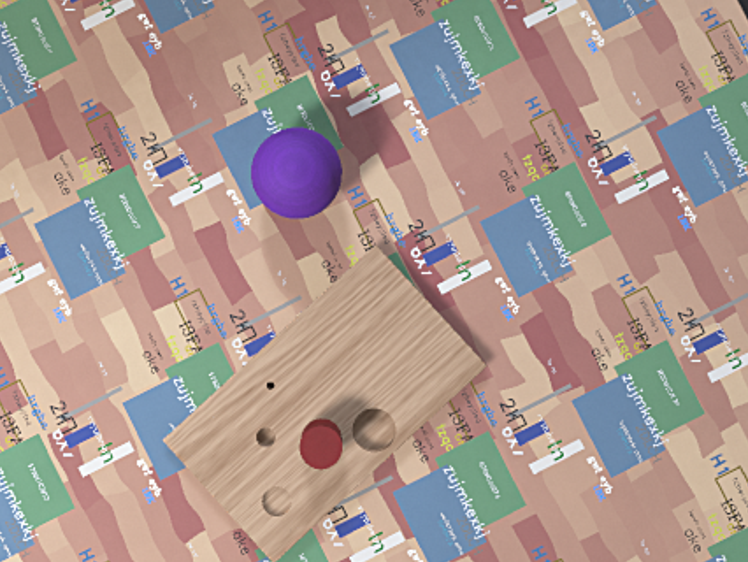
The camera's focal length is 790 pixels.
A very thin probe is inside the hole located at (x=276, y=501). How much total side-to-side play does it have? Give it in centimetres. 2 centimetres
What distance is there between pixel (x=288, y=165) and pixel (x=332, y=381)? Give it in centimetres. 17 centimetres
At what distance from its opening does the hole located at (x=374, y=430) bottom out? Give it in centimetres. 1 centimetre
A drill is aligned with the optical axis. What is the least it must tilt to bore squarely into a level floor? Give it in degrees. 3 degrees
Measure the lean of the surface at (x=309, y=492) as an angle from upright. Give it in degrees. 90 degrees
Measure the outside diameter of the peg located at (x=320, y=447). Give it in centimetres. 3 centimetres
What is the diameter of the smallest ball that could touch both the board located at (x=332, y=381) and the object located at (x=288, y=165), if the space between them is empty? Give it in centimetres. 5 centimetres
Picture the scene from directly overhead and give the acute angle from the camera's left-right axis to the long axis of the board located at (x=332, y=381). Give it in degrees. 43 degrees
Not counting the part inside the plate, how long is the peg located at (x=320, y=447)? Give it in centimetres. 3 centimetres
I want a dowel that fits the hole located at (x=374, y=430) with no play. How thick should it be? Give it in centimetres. 3 centimetres
